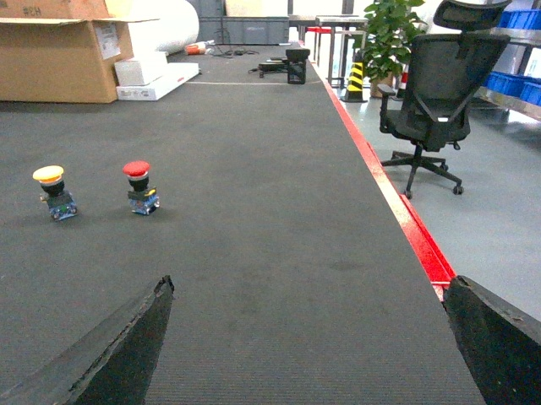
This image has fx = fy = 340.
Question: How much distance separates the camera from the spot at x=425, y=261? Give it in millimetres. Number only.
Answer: 446

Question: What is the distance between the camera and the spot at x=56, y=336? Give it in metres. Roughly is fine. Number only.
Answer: 0.34

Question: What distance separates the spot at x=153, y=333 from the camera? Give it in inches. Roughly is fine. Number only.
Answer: 3

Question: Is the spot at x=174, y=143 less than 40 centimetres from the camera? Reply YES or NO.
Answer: NO

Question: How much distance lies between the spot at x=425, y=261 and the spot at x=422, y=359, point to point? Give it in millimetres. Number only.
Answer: 156

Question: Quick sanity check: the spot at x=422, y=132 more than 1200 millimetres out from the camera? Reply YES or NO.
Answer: YES

